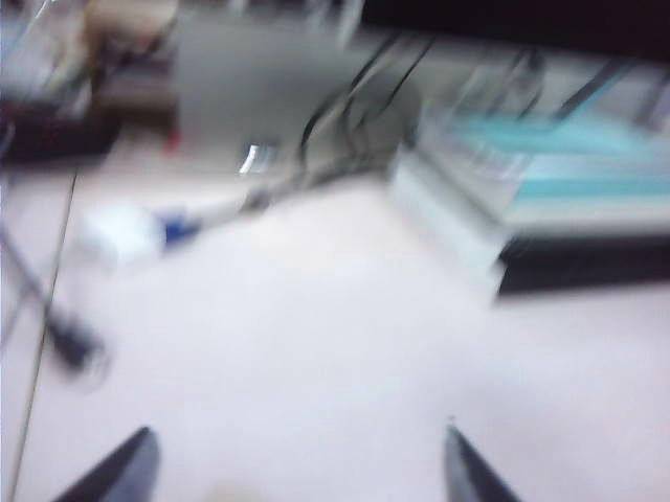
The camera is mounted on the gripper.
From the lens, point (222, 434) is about 25 centimetres away.
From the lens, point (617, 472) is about 27 centimetres away.
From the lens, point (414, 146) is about 52 centimetres away.
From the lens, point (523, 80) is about 54 centimetres away.
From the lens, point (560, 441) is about 28 centimetres away.
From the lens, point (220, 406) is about 27 centimetres away.
